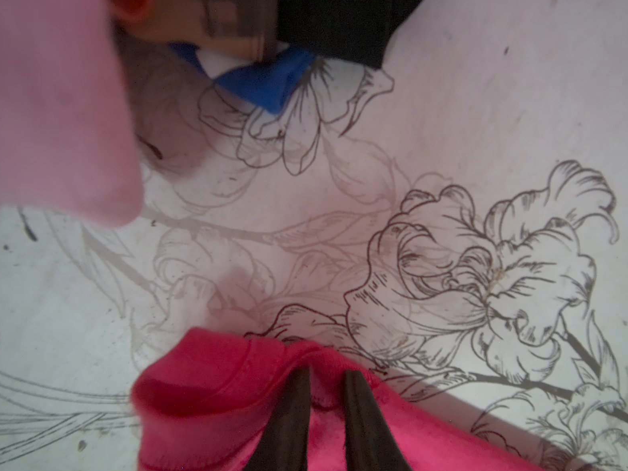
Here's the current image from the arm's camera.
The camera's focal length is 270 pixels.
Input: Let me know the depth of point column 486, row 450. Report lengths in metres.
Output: 0.100 m
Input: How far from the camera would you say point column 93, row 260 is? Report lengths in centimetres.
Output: 8.9 cm
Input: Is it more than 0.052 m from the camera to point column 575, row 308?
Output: yes
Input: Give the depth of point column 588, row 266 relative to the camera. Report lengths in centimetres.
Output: 9.6 cm
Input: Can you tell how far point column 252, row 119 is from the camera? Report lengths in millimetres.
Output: 83 mm
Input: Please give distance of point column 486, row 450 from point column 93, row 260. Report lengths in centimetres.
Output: 15.3 cm
